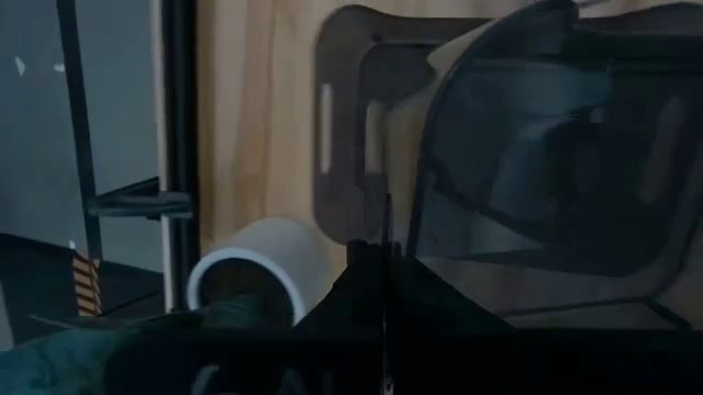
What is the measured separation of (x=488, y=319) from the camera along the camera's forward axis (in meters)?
0.064

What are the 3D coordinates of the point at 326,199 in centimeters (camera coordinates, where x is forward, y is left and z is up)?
(29.9, 2.3, 0.2)

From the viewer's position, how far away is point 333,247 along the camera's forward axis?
30.9 centimetres

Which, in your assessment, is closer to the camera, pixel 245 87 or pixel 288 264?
pixel 288 264

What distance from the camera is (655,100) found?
19.9 cm

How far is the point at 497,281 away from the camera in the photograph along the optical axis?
20.6cm

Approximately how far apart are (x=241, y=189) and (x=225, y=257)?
0.087 m

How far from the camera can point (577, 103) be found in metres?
0.198

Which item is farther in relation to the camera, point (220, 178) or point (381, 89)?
point (220, 178)

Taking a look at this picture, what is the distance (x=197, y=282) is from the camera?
24.8 cm

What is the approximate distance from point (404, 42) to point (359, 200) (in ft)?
0.408

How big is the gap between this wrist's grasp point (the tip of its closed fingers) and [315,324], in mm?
52

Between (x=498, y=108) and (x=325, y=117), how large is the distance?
0.134 metres

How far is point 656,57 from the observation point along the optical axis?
0.195 metres

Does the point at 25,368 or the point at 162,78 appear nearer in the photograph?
the point at 25,368

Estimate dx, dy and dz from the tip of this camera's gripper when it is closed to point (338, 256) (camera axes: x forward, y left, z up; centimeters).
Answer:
(20.1, 2.4, -2.9)

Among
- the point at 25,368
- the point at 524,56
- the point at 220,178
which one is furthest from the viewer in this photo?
the point at 220,178

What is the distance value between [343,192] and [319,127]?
0.183 feet

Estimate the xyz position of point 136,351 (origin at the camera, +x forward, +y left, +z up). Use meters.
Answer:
(0.034, 0.021, -0.014)

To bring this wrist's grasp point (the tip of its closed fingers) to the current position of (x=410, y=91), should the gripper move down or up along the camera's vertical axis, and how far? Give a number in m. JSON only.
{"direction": "up", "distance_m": 0.100}

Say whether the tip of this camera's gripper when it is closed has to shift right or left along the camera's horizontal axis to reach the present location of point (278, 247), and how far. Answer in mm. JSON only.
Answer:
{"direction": "left", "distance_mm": 63}

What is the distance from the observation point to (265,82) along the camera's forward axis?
284mm

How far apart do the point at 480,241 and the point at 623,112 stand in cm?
10.9

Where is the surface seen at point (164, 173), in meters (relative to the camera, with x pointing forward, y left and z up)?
(0.308, 0.166, 0.024)

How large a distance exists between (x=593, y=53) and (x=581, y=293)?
137 mm

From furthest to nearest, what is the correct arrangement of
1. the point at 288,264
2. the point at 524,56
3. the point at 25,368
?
the point at 288,264, the point at 524,56, the point at 25,368

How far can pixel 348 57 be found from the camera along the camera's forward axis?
26.5 cm
